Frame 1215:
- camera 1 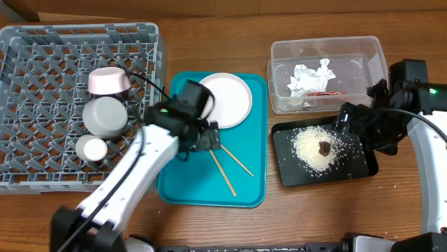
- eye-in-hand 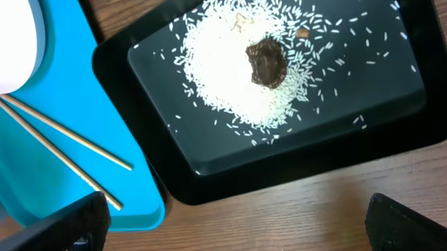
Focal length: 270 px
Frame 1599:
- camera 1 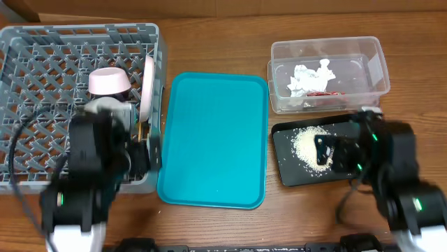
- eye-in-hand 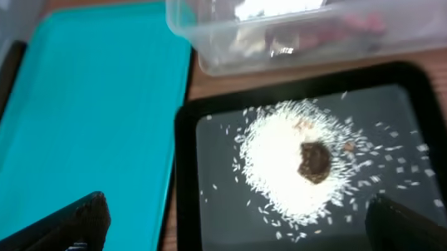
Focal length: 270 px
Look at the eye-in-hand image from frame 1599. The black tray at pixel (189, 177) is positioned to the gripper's left.
